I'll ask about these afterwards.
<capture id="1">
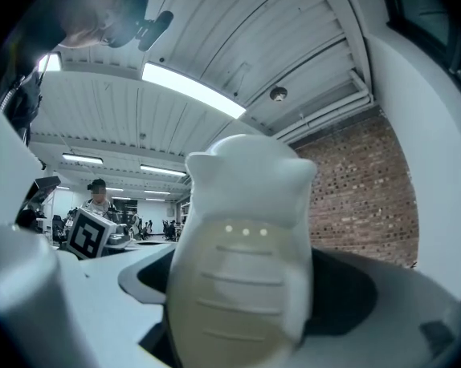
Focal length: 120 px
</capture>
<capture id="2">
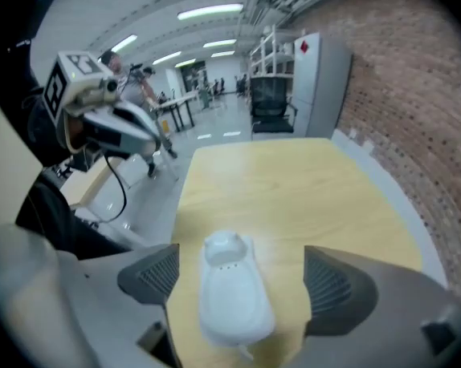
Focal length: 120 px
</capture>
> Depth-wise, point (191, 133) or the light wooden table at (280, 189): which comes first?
the light wooden table at (280, 189)
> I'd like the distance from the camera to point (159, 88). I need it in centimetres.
around 450 centimetres
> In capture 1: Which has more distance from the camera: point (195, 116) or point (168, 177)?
point (168, 177)
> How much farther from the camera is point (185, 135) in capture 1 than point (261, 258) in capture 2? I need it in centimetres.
201 centimetres
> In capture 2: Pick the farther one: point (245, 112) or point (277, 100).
point (245, 112)
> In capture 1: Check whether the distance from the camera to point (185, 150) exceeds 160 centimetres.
yes
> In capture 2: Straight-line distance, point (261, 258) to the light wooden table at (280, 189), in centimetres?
around 17 centimetres
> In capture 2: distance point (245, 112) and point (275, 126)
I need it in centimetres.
around 261 centimetres
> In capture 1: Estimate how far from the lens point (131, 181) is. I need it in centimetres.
around 392 centimetres
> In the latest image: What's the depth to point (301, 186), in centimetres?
around 28 centimetres
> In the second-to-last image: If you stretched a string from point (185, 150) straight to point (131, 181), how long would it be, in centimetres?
around 302 centimetres
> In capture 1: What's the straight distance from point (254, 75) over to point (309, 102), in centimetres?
around 95 centimetres
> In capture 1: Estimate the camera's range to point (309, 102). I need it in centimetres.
around 142 centimetres
